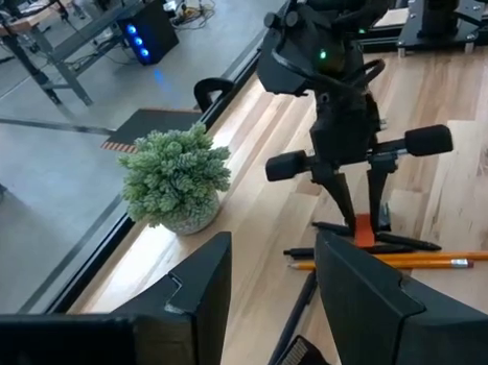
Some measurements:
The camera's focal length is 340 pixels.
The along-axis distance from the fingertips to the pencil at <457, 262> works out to 19.7 centimetres.
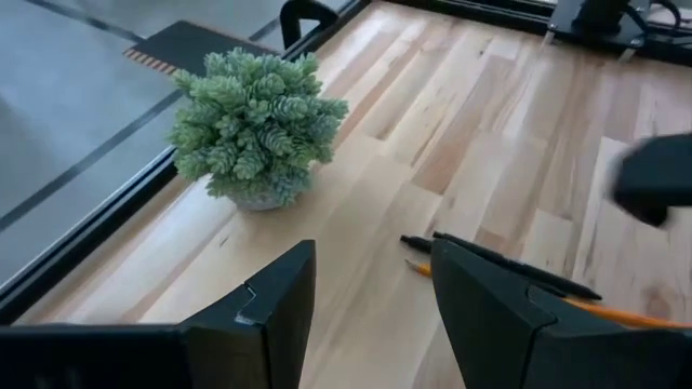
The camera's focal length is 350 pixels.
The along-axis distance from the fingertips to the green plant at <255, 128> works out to 18.5 centimetres.
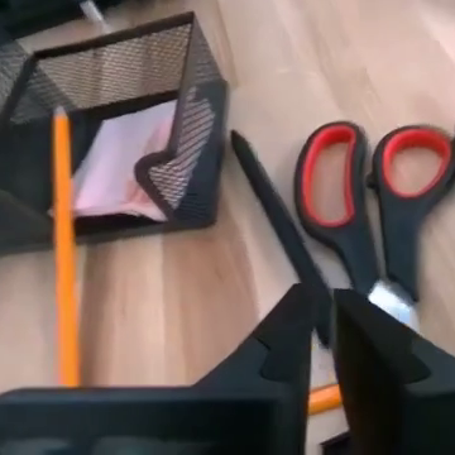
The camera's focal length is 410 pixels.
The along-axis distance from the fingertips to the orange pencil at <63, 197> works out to 9.8 centimetres.
